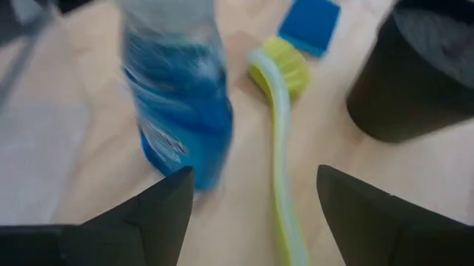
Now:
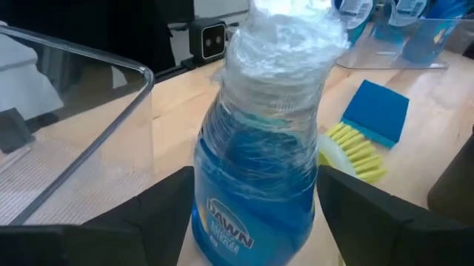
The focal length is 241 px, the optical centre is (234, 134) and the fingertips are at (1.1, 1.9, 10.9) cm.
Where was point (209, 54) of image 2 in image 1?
out of view
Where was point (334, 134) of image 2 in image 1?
[267, 47]
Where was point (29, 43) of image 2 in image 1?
out of view
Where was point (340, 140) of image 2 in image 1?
[272, 52]
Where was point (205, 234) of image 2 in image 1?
[155, 152]
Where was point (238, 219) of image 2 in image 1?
[170, 131]
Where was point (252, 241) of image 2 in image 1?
[185, 147]
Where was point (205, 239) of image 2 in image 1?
[156, 157]
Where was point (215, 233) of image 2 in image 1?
[160, 149]
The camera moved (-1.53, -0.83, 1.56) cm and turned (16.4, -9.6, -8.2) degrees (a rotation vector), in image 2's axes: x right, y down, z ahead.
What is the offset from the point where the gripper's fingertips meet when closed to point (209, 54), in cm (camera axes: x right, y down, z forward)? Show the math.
Match in image 1: out of view, so can't triangulate
Depth by eye ≈ 33.9 cm
Right of the camera = (x − centre x) × depth ÷ focal length = (209 − 234) × 33.9 ÷ 241 = -3.5 cm
Down from the camera = (y − centre y) × depth ÷ focal length = (54 − 134) × 33.9 ÷ 241 = -11.3 cm
From the fingertips = (right, down, depth) − fingertips = (-3.5, -11.3, 33.9) − (1.1, 1.9, 10.9) = (-4.6, -13.2, 23.0) cm
Would closing now pinch that exact spot? no
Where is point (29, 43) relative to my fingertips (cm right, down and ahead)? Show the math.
Match in image 1: out of view, so can't triangulate
Depth by eye ≈ 15.9 cm
Right of the camera ≈ -13.7 cm
Down from the camera ≈ -6.1 cm
From the fingertips = (right, down, depth) − fingertips = (-13.7, -6.1, 15.9) − (1.1, 1.9, 10.9) = (-14.8, -8.0, 5.0) cm
Would closing now pinch that exact spot? no
